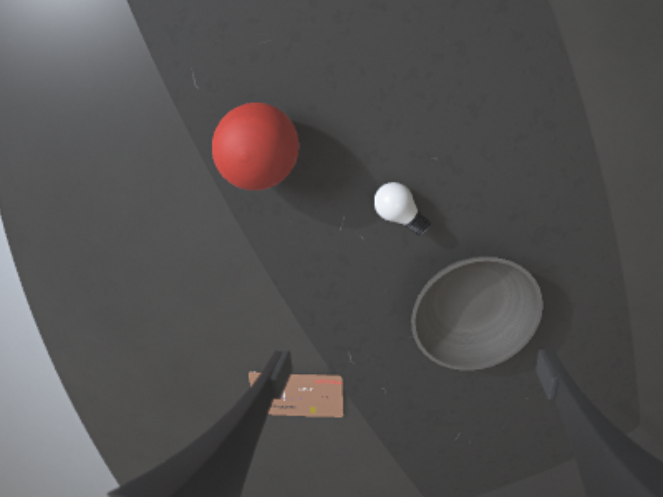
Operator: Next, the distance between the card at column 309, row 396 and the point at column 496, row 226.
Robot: 9.0 inches
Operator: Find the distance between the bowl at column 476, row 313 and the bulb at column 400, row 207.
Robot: 4.8 inches
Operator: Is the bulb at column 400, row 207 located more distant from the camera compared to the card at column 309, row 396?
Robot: no
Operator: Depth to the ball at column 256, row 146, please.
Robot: 10.0 inches
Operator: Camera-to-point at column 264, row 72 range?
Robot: 11.3 inches
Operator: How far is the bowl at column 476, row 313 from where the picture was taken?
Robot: 13.8 inches
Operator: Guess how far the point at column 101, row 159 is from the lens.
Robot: 12.8 inches
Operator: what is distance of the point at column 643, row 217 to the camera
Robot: 12.1 inches
